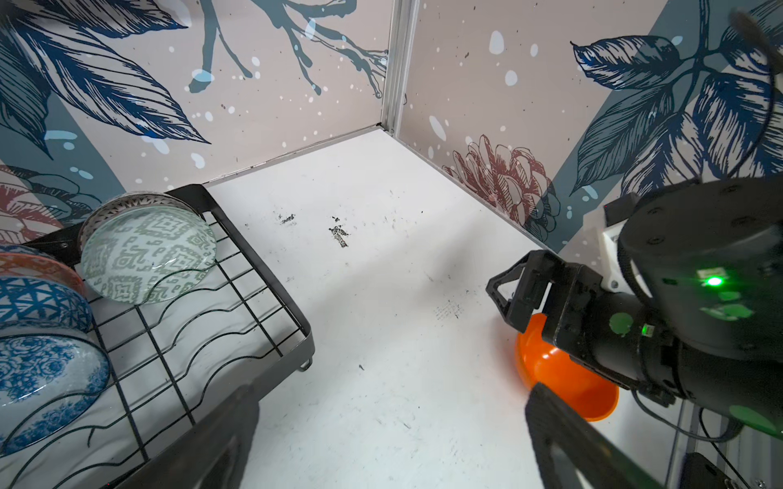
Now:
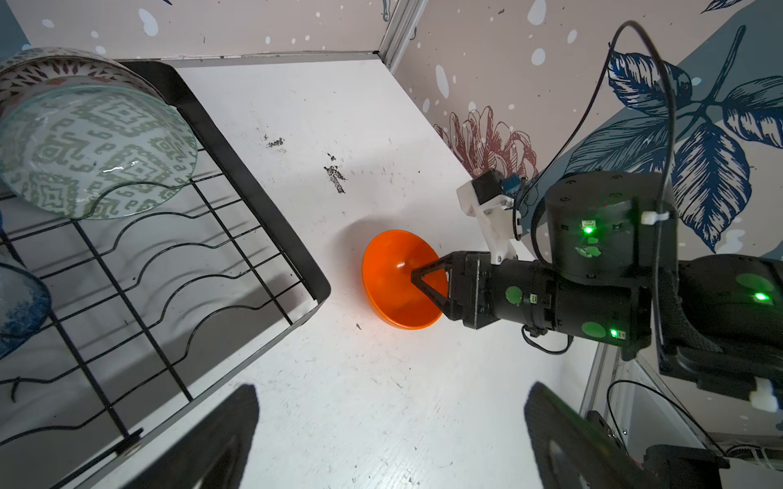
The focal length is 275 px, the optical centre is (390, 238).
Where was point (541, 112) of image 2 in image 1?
[532, 124]
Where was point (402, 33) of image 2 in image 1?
[395, 102]
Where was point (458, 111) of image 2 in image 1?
[458, 148]
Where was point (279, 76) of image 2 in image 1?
[292, 168]
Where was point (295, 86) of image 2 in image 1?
[305, 171]
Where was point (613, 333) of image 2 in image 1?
moved
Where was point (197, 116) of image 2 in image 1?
[221, 215]
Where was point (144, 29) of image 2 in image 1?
[195, 165]
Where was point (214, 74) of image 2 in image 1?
[244, 181]
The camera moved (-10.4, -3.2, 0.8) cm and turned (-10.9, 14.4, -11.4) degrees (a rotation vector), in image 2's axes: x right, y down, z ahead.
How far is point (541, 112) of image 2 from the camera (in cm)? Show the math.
Match in image 1: (532, 124)
Lens distortion: small, but non-square pixels can throw off triangulation
Estimated depth: about 50.5 cm
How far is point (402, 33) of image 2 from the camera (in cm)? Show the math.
Match in image 1: (395, 102)
Lens distortion: small, but non-square pixels can throw off triangulation
Estimated depth: about 61.7 cm
